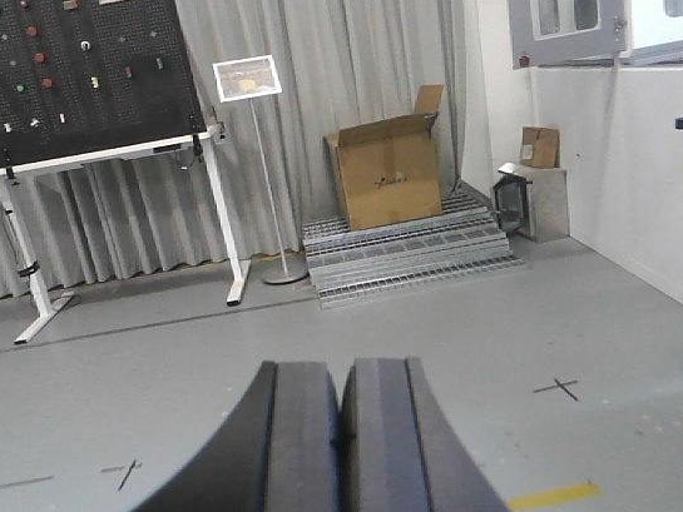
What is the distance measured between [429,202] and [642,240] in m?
1.032

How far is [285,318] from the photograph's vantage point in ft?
9.119

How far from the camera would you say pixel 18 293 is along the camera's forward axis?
12.298ft

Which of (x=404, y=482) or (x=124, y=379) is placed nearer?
(x=404, y=482)

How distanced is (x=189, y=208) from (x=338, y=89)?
3.679 feet

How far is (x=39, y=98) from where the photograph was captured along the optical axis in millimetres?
2785

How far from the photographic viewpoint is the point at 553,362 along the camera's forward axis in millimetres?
2050

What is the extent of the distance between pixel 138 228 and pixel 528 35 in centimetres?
237.5

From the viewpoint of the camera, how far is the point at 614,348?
206.5cm

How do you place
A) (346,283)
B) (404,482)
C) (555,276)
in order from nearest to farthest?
(404,482) → (555,276) → (346,283)

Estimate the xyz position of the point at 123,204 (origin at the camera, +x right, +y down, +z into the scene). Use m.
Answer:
(-1.267, -0.300, 3.600)

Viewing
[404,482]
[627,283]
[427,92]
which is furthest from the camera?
[427,92]

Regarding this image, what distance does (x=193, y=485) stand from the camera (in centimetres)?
8.3

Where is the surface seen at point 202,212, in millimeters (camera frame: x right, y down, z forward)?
(-815, -258, 3623)

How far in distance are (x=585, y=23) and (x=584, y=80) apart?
316 mm

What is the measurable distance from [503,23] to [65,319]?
111.88 inches

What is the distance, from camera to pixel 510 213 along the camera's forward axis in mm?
3364

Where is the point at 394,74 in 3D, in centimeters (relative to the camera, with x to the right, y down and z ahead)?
(30.8, -106.2, 359.7)

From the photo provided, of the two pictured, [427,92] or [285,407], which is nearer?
[285,407]

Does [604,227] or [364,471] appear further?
[604,227]

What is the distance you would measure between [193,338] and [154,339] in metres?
0.196

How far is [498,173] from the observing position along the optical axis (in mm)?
3640

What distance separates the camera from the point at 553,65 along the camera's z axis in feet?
10.092
